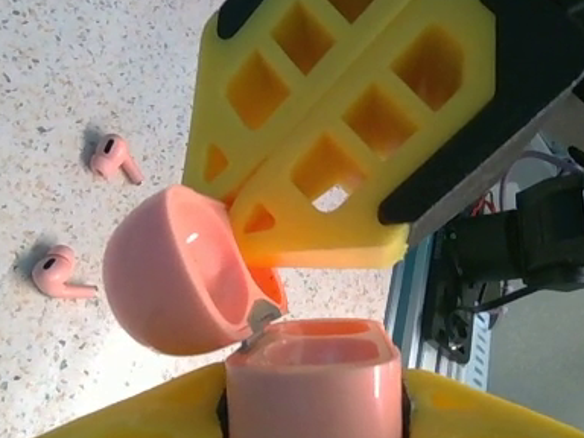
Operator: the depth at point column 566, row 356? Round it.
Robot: approx. 29 inches
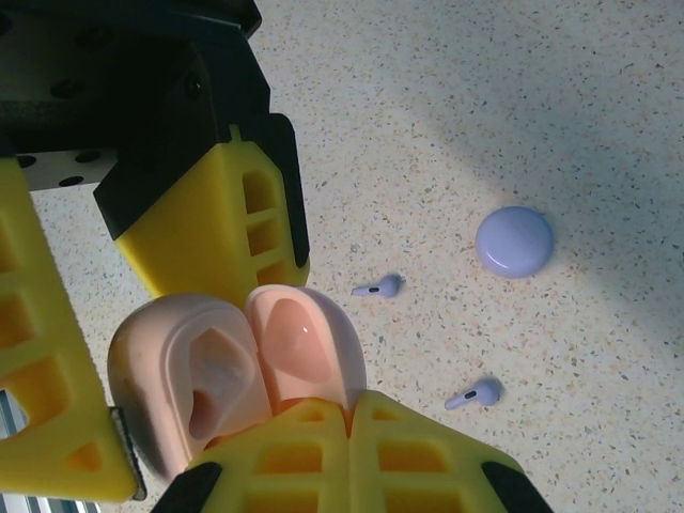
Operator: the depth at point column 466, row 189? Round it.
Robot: approx. 12 inches
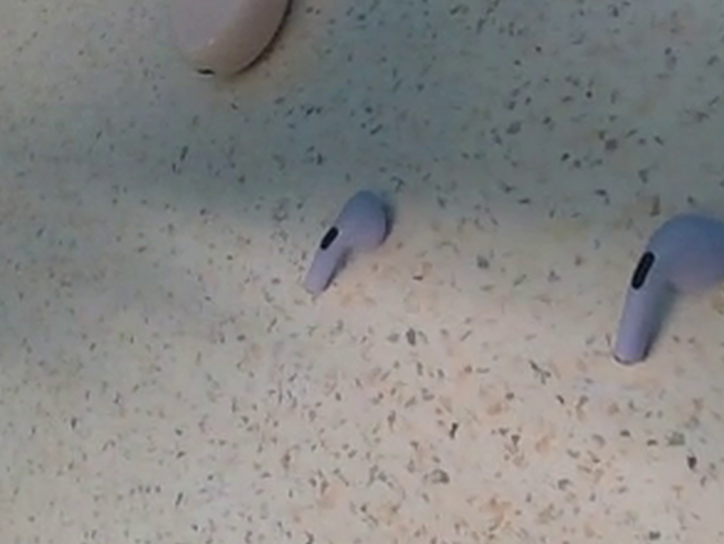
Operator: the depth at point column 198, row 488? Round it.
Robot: approx. 11 inches
